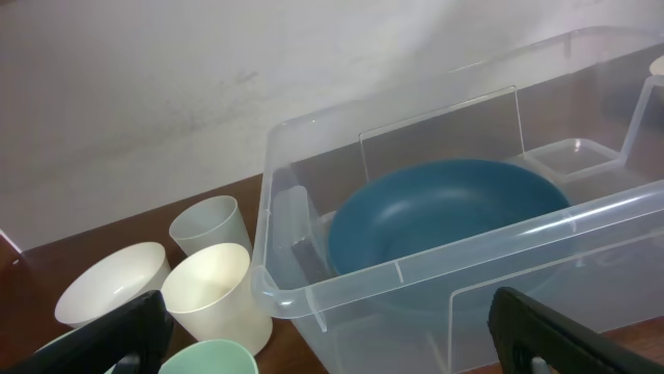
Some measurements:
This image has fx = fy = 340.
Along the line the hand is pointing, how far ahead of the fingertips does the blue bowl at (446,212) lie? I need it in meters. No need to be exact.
Estimated 0.24 meters.

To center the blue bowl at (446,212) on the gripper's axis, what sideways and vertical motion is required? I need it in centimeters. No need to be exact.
In the gripper's own frame, pointing the fingers straight at the blue bowl at (446,212) calls for a shift of 12 centimeters to the right and 11 centimeters down.

